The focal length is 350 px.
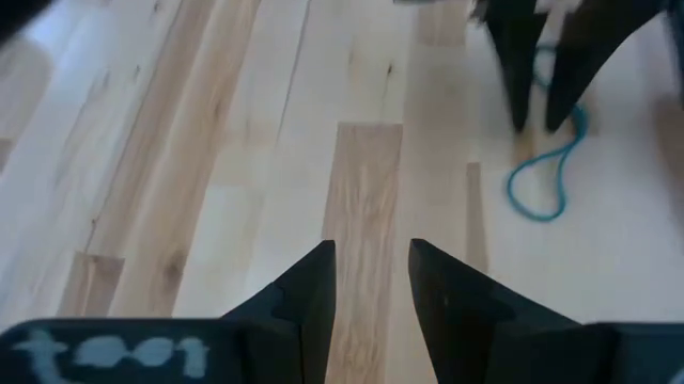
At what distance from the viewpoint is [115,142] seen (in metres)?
0.269

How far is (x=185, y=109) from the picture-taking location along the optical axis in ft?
0.897

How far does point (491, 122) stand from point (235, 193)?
0.184 metres

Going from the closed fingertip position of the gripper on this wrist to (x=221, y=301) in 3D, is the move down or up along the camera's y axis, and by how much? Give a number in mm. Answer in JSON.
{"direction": "down", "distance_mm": 46}

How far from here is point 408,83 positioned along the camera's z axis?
25.9 centimetres

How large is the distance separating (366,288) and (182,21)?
0.941 ft

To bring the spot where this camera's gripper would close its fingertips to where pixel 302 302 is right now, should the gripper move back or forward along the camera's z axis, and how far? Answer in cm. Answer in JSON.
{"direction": "back", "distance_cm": 4.3}

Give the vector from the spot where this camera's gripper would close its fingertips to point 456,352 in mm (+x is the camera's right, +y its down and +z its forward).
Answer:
(14, 15, -36)

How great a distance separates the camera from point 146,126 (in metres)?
0.271

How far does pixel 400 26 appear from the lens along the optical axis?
0.922ft

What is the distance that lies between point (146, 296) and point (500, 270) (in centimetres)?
22.0

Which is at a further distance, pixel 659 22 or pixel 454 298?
pixel 659 22

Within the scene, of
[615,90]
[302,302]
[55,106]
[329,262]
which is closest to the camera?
[302,302]

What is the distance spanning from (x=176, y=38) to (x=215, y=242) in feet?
0.645

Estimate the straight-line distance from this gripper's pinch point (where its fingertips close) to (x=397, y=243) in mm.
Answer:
108

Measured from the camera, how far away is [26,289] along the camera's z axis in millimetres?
231

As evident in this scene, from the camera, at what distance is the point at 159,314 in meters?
0.215

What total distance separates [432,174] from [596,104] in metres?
0.126

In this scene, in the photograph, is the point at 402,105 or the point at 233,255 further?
the point at 402,105

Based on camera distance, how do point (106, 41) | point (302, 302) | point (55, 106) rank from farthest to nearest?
1. point (106, 41)
2. point (55, 106)
3. point (302, 302)

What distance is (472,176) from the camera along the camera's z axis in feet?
0.742

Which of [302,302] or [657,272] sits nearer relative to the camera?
[302,302]

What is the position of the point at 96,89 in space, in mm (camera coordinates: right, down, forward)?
(-211, -92, 293)

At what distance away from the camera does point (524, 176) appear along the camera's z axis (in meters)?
0.222

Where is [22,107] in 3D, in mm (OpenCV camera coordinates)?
(-275, -76, 294)

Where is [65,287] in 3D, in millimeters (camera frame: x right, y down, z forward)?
(-186, 61, 228)

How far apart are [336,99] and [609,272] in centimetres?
20.6
